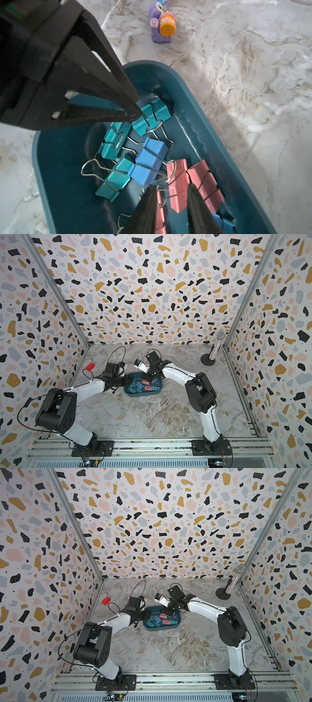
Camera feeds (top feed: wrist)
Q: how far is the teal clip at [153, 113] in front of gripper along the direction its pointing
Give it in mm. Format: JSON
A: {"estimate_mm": 95}
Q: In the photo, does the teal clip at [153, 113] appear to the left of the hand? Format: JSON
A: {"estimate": true}
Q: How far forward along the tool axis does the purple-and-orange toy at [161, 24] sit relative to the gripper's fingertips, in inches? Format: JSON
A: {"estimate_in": 6.6}
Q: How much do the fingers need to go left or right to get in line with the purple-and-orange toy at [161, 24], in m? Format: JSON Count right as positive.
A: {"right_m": -0.017}
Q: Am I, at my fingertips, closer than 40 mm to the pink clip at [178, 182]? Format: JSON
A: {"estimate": false}
